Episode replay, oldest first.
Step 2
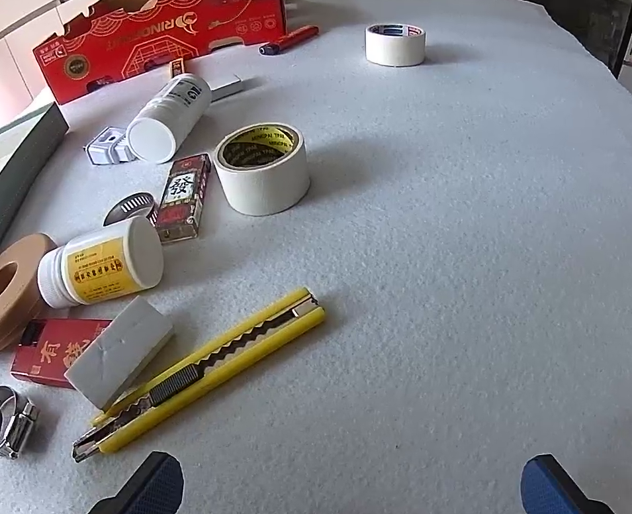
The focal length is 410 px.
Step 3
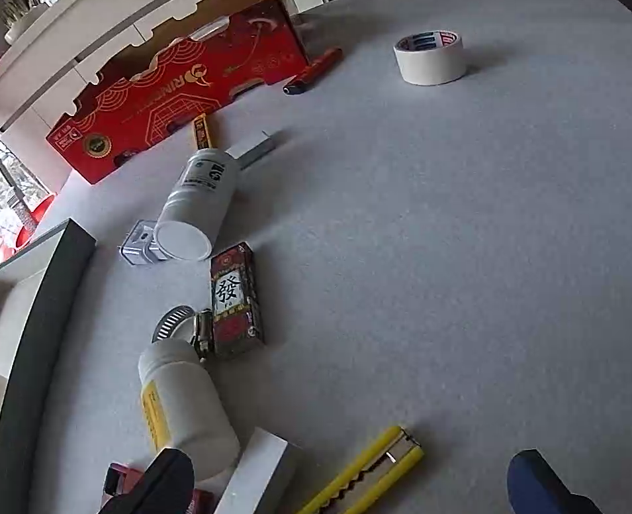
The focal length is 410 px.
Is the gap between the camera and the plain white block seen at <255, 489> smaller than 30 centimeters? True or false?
true
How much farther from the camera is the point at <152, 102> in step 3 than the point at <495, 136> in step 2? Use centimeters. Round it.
13
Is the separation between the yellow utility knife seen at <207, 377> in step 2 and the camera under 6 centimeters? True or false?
false
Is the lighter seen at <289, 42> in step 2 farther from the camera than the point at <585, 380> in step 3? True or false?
true
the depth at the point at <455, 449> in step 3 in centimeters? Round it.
13
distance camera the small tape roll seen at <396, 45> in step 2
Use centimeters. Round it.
32
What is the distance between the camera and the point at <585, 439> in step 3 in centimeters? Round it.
11
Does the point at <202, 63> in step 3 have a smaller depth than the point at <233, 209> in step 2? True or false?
false
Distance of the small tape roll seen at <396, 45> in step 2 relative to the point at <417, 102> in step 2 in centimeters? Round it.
7
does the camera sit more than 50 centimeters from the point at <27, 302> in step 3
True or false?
false
